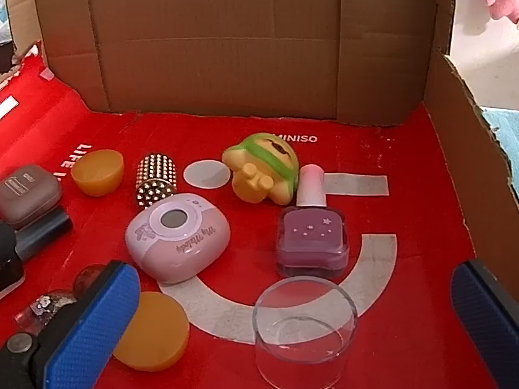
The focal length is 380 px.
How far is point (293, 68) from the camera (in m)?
0.282
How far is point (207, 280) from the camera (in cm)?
17.6
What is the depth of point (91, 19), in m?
0.278
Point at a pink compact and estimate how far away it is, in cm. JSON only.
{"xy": [174, 240], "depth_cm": 16.7}
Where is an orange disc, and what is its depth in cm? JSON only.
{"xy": [153, 340], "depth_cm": 13.0}
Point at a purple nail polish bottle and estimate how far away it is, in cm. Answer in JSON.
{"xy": [311, 245], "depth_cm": 17.5}
